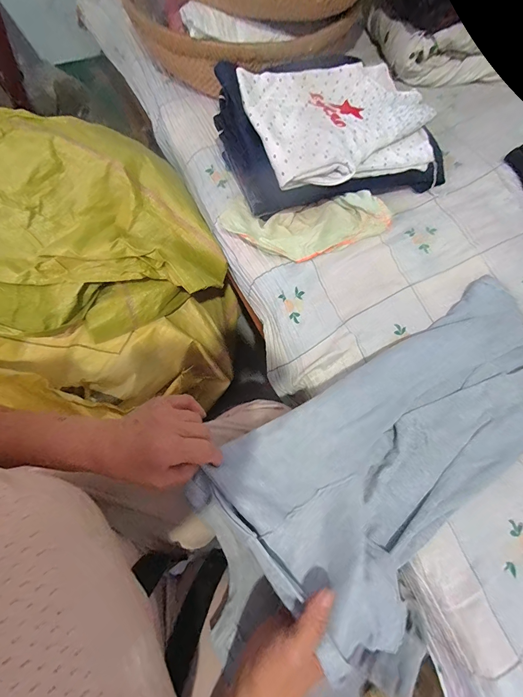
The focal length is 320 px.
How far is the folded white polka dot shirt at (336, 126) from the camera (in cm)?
55.1
